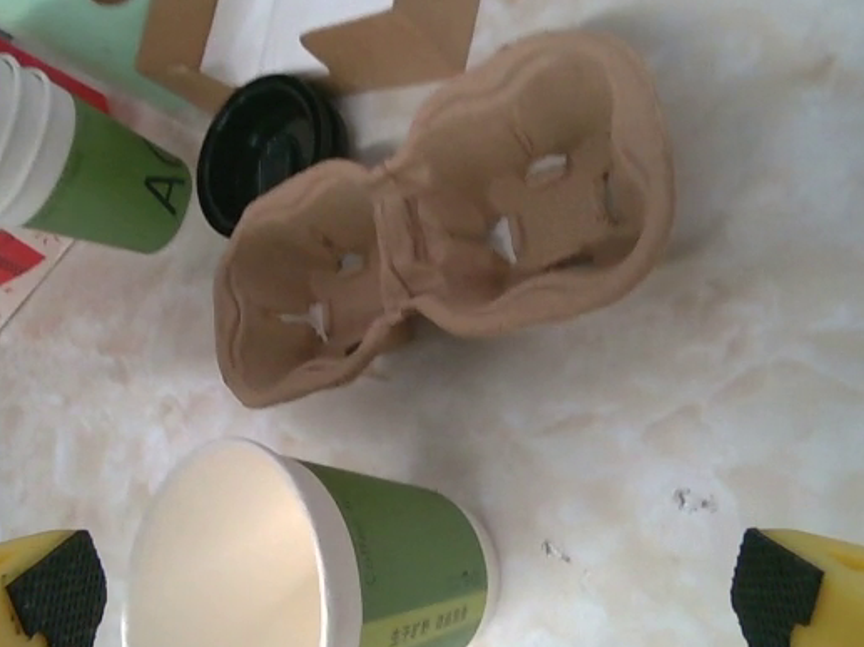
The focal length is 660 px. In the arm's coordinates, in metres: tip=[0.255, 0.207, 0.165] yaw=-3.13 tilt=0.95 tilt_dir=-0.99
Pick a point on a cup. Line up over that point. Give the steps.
Cup: pixel (383, 592)
Going straight down, the gripper lands at: (705, 535)
Error right in the picture: about -0.065 m
Error up in the picture: about -0.013 m
Picture right, in the arm's axes = (cos(yaw), sin(yaw)) = (cos(-3.13), sin(-3.13)) = (-1.000, -0.012)
Picture up, in the arm's axes = (-sin(yaw), cos(yaw)) = (0.012, -1.000)
Move = error right * picture right + error up * picture up = -0.065 * (-1.000, -0.012) + (-0.013) * (0.012, -1.000) = (0.065, 0.014) m
Goal = tip + move = (0.255, 0.207) + (0.065, 0.014) = (0.320, 0.221) m
Distance to move = sqrt(0.065^2 + 0.014^2) = 0.066 m
Lined up before the move (within 0.02 m)? 0.066 >= 0.02, so no
